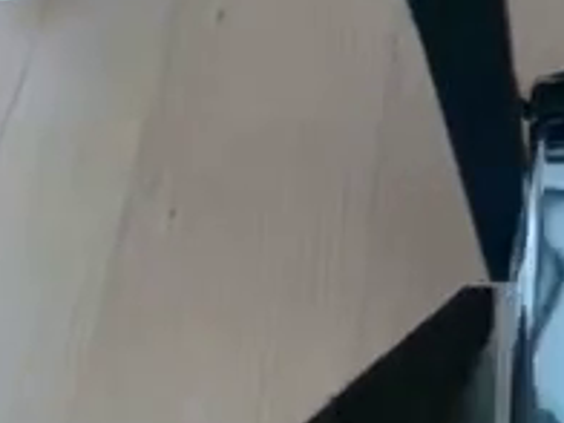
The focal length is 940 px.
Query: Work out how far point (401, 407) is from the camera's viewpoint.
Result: It's 7.5 cm away.
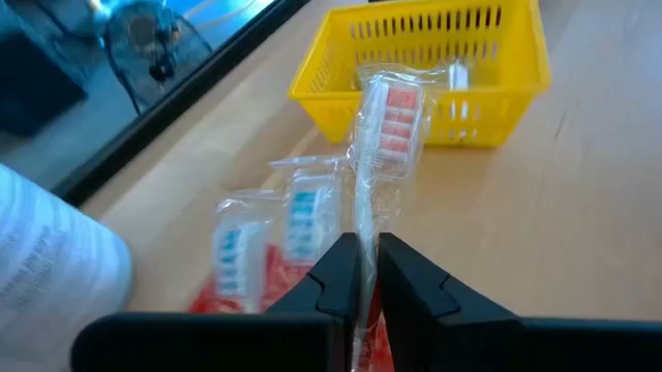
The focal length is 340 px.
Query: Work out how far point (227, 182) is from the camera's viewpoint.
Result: It's 26.3 cm away.
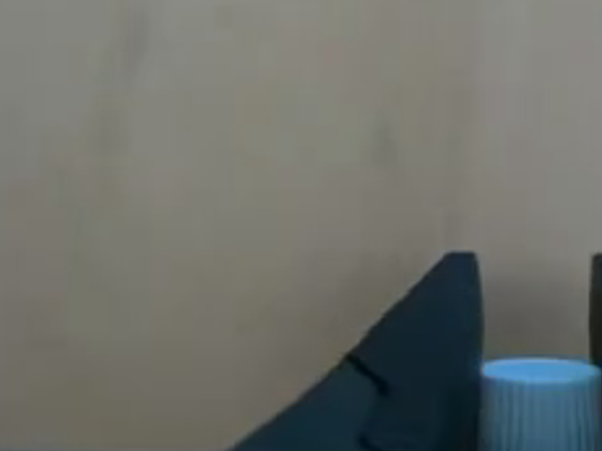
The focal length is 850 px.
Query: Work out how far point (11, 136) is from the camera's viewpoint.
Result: It's 12.3 cm away.
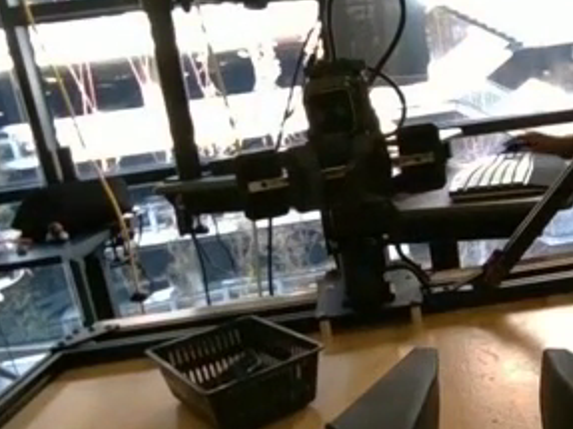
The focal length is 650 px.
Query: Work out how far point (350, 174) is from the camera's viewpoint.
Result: It's 59.9 cm away.
